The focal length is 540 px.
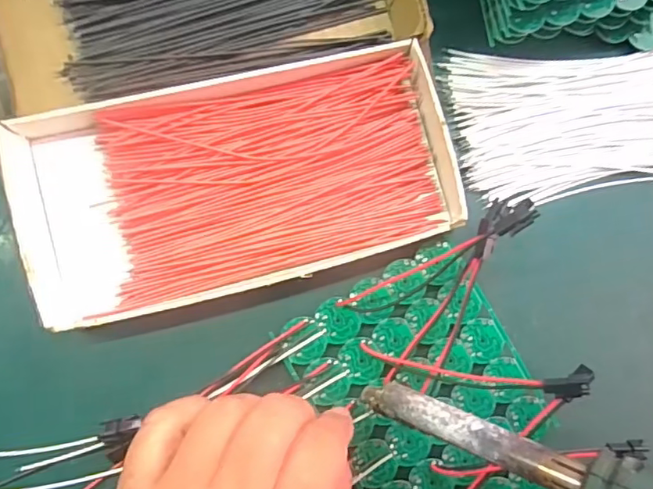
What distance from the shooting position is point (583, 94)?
0.876ft

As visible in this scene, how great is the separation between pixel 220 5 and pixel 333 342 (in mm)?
169

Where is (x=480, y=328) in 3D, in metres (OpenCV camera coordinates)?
(0.076, 0.041, 0.254)

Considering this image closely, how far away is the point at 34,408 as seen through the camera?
26.3cm

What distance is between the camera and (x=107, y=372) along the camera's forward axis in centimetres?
26.2

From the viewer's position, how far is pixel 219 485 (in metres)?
0.188

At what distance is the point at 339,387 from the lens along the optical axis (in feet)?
0.823

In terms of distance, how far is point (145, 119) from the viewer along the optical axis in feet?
0.861

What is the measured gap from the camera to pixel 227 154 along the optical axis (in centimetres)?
26.2

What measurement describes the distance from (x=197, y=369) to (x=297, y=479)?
3.45 inches

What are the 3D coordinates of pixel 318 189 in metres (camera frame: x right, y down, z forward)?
(-0.002, -0.026, 0.263)

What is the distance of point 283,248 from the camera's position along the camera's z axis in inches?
10.11

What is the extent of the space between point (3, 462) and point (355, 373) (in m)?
0.159

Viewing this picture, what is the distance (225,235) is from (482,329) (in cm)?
12.9

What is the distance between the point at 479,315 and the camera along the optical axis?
25.5cm

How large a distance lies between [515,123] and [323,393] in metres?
0.163

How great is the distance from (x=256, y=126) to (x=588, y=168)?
0.169 m

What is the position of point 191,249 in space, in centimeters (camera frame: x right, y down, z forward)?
(-5.9, 0.3, 25.7)
